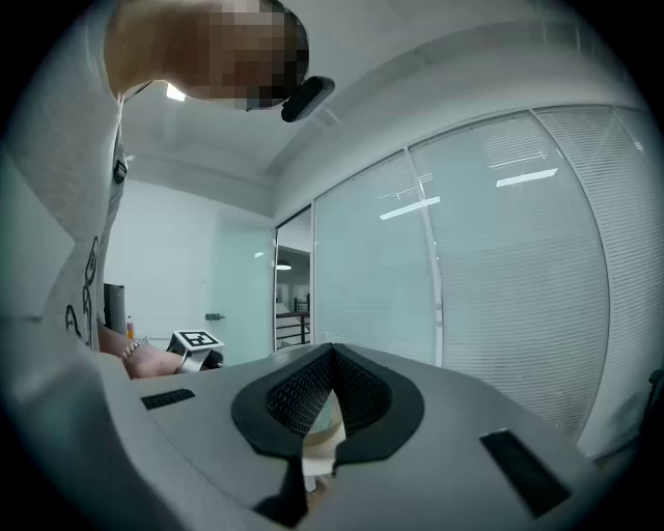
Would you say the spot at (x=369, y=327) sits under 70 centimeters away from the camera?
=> no
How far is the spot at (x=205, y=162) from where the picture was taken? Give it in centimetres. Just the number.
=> 168
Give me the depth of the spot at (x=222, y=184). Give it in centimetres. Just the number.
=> 184
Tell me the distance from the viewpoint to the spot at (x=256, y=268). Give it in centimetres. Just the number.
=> 206
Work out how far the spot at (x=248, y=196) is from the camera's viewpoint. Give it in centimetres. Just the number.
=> 212
